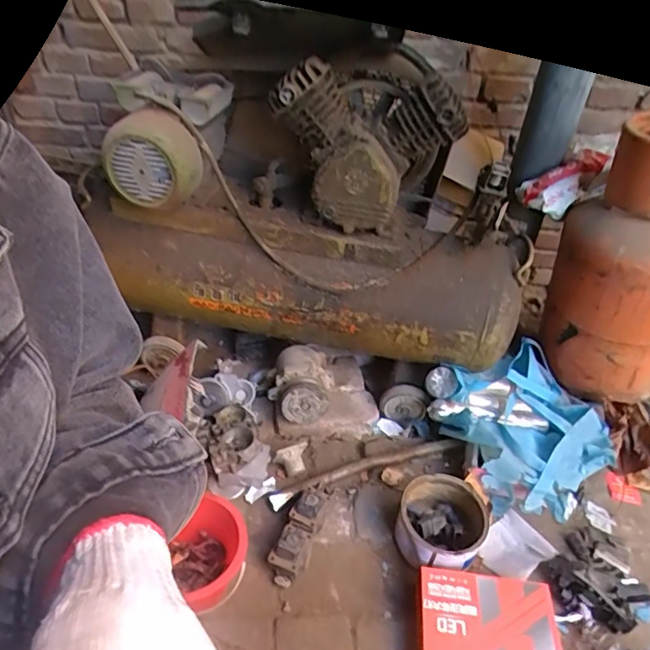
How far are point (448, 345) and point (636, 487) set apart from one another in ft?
1.62

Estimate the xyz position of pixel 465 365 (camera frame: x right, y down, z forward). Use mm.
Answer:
(290, 84, 1083)

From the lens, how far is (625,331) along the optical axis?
109.7 centimetres

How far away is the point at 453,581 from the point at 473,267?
544 mm

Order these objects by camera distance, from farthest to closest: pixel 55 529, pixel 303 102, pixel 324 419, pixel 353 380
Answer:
pixel 353 380, pixel 324 419, pixel 303 102, pixel 55 529

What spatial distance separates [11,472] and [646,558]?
1.11 metres

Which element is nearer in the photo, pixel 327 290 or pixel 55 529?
pixel 55 529

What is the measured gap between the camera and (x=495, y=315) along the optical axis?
1028 mm

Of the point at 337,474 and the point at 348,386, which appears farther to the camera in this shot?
the point at 348,386

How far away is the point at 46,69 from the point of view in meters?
1.28

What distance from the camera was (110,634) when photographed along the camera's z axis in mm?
166

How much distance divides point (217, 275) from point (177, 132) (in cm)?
26.8

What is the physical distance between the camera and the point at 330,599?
0.87 metres

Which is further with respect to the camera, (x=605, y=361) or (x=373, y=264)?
(x=605, y=361)

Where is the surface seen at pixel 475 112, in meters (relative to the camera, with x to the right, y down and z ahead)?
(0.309, -0.435, 1.077)

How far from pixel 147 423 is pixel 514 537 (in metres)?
0.88

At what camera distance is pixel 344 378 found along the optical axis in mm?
1220

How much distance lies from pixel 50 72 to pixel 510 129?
3.573ft

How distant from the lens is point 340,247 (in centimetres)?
98.9

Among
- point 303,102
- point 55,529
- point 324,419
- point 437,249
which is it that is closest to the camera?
point 55,529

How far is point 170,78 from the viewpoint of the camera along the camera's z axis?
0.95 m

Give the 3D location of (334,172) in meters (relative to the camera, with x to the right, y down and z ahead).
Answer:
(0.016, -0.257, 0.885)

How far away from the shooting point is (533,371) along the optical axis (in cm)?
118.1
